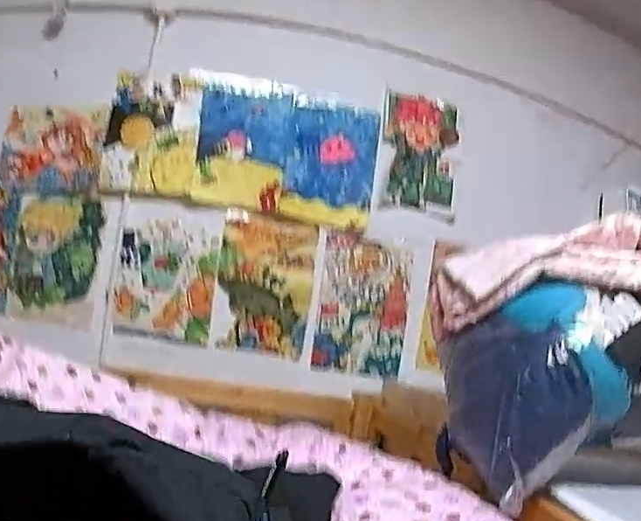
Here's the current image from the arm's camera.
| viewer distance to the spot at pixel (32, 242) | 1.3 meters |
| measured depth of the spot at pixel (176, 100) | 1.4 meters |
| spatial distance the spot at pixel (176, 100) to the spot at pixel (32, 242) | 0.5 meters |
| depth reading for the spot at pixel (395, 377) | 1.5 meters |
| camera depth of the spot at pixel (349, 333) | 1.4 meters |
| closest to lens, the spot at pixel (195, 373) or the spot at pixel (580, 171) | the spot at pixel (195, 373) |
